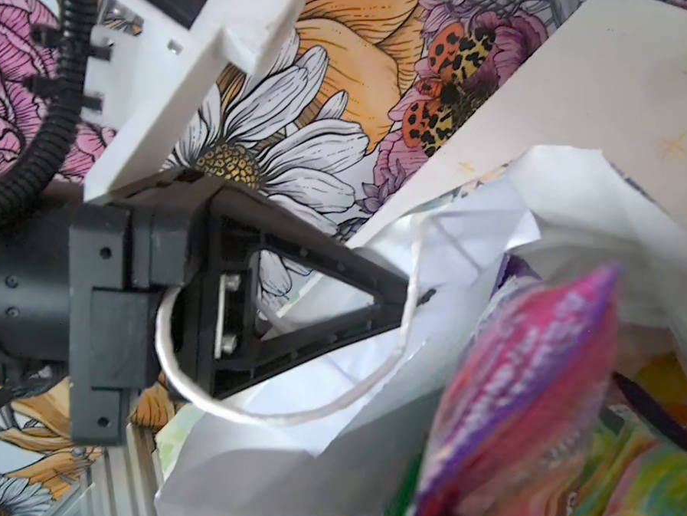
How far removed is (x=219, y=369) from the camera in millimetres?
180

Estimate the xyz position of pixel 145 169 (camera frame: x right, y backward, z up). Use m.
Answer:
(-0.062, -0.174, 0.026)

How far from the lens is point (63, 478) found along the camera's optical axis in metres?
0.658

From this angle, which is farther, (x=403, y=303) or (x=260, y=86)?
(x=260, y=86)

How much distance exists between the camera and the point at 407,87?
56.4cm

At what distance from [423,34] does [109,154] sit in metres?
0.446

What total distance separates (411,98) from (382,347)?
0.428 m

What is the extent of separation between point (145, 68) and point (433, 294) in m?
0.121

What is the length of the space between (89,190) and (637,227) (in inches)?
6.72

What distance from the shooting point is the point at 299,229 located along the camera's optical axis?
17.7cm

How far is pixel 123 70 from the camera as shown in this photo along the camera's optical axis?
16.7cm

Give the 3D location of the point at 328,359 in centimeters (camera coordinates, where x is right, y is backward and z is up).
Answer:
(-0.5, -20.3, -3.7)

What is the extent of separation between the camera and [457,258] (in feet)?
0.647

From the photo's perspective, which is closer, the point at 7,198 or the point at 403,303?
the point at 7,198

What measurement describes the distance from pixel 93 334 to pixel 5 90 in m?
0.365

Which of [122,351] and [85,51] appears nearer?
[122,351]

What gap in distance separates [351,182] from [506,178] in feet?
1.436

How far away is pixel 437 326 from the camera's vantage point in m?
0.212

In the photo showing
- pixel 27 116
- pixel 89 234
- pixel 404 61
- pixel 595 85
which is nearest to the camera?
pixel 89 234

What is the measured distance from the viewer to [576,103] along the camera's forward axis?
19.12 inches

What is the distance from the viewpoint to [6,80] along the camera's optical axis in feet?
1.385

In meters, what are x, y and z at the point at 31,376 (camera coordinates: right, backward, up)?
(-0.097, -0.178, -0.035)

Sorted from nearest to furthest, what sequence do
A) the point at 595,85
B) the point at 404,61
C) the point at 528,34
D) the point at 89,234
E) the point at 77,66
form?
the point at 89,234 < the point at 77,66 < the point at 595,85 < the point at 404,61 < the point at 528,34
